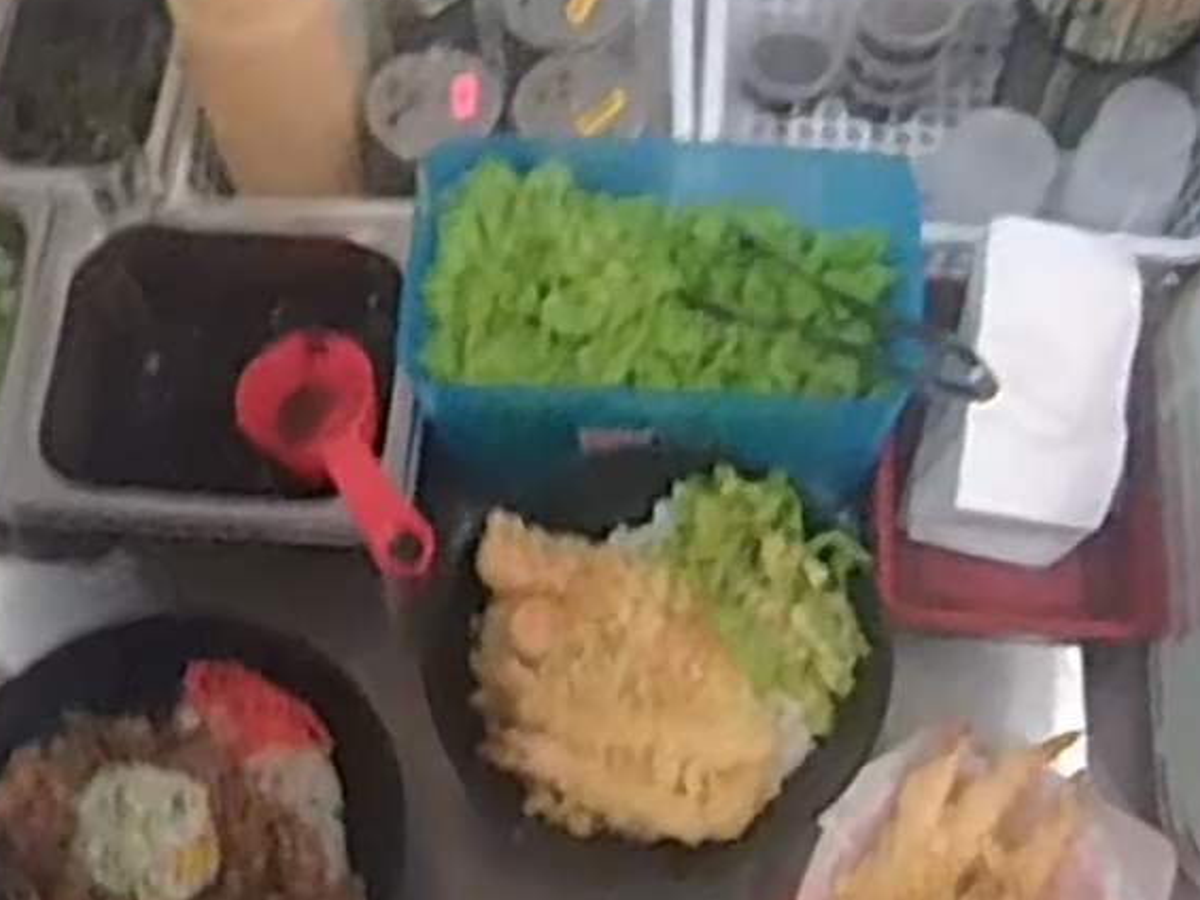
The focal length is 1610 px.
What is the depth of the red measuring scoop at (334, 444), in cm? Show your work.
Edge pixels: (241, 371), (431, 564)
Physical size ≈ 11.9 cm
Size in pixels = √((431 − 241)² + (564 − 371)²) = 271 px
Depth = focal length × physical size ÷ size in pixels = 1610 × 11.9 ÷ 271 = 70.7 cm
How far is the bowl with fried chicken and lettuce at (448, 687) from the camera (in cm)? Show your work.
Edge pixels: (417, 660), (895, 660)
Physical size ≈ 19.7 cm
Size in pixels = 895 − 417 = 478 px
Depth = focal length × physical size ÷ size in pixels = 1610 × 19.7 ÷ 478 = 66.4 cm
